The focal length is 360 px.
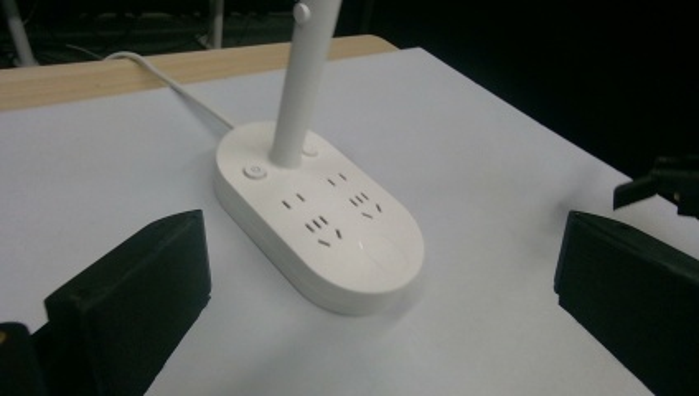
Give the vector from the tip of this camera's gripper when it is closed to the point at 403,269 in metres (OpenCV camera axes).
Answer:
(0.025, 0.039, 0.122)

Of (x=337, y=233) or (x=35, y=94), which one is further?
(x=35, y=94)

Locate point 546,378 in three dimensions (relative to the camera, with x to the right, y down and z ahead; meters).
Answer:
(0.137, 0.125, 0.247)

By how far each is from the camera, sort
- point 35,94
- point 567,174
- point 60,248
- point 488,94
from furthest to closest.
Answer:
point 488,94
point 567,174
point 35,94
point 60,248

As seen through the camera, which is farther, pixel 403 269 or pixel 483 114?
pixel 483 114

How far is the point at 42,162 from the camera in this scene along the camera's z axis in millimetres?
247

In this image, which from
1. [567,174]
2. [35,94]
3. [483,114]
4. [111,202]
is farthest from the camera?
[483,114]

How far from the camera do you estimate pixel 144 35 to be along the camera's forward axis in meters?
1.767

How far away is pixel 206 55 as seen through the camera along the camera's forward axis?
44.9 centimetres

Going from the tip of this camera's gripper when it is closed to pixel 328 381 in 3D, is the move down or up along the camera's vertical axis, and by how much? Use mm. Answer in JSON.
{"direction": "down", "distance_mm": 97}

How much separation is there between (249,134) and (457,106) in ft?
1.104

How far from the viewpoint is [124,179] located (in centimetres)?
25.7

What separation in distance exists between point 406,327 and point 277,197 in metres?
0.124

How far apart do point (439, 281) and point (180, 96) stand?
0.290 meters

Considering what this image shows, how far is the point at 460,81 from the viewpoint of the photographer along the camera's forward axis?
0.581m

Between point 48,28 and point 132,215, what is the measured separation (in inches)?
77.38

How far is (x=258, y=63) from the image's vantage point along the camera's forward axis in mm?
469

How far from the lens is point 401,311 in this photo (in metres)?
0.250

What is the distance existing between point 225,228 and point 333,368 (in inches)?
4.70

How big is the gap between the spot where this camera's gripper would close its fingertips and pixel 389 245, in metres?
0.135

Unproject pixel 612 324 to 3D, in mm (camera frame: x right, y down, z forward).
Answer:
(53, 25, 72)

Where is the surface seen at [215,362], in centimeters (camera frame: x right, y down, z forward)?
(-7.3, 8.8, 19.2)

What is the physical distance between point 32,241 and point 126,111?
14.0 centimetres

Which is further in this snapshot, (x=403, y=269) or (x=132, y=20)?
(x=132, y=20)

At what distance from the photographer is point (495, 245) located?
32.8 centimetres

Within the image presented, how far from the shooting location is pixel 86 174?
0.251m

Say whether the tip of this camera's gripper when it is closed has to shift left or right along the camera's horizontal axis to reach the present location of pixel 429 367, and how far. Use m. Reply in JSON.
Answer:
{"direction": "right", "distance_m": 0.041}
